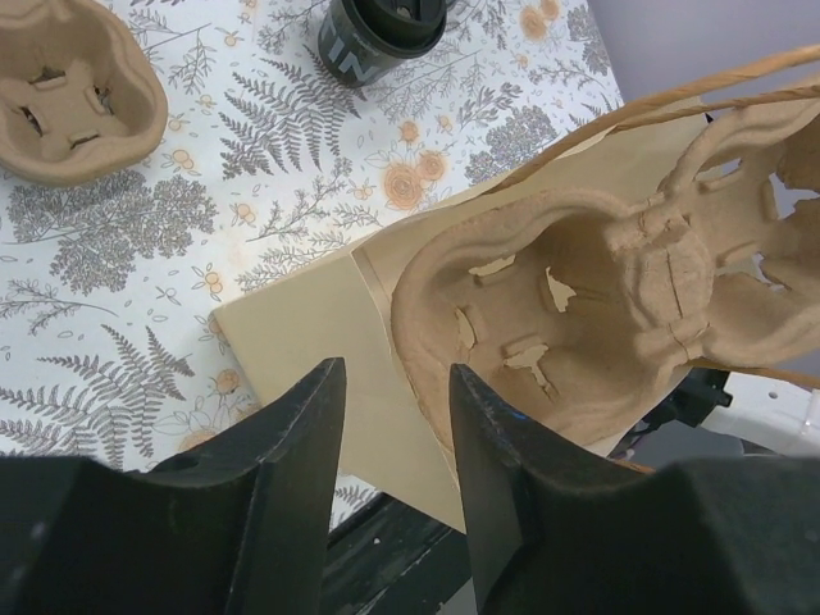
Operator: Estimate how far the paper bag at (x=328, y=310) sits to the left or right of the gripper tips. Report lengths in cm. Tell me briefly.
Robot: I'd say 3.1 centimeters left.
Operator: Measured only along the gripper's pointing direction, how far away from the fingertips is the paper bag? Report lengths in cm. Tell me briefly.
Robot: 6.4 centimeters forward.
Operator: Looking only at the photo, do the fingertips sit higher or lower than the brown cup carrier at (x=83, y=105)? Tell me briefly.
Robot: The fingertips are lower in the photo.
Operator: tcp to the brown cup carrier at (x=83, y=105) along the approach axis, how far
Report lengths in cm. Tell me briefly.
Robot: Around 23.8 centimeters to go.
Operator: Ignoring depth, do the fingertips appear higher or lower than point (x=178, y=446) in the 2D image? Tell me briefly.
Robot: The fingertips are higher in the 2D image.
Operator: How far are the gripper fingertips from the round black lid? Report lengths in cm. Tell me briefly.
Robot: Around 30.8 centimeters to the round black lid.
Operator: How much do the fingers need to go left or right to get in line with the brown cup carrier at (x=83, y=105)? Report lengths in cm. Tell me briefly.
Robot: Just about 21.3 centimeters left.
